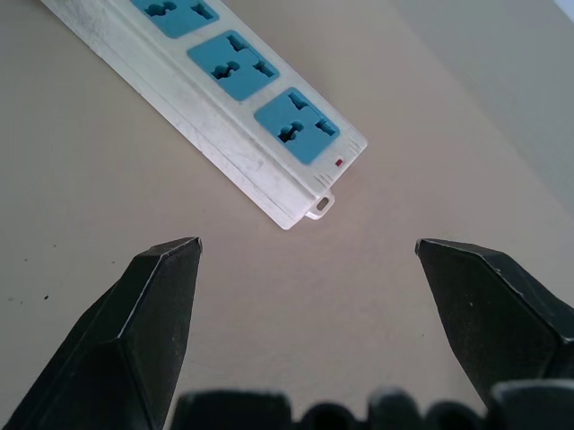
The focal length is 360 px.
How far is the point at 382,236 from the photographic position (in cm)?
23.3

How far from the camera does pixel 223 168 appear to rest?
190 millimetres

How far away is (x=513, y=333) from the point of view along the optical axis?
0.217ft

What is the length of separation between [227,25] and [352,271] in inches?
6.16

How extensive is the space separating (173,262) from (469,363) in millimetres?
70

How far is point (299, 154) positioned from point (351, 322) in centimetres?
9.8

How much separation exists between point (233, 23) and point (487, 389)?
199 millimetres

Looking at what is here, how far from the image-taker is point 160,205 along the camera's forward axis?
0.175 meters

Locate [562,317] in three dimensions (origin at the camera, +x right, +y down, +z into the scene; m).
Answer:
(0.049, 0.018, 0.061)

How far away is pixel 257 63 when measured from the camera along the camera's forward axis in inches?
7.44

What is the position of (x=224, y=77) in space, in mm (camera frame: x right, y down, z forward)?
(-29, -69, 178)

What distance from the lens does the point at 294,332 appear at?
7.15 inches

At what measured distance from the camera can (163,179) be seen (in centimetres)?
18.1

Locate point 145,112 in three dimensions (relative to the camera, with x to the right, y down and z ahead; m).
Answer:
(-0.074, -0.056, 0.191)

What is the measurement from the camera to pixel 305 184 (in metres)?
0.172

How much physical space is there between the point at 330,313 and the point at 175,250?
13.0cm

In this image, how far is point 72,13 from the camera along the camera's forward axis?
180 mm

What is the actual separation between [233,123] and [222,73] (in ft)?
0.097
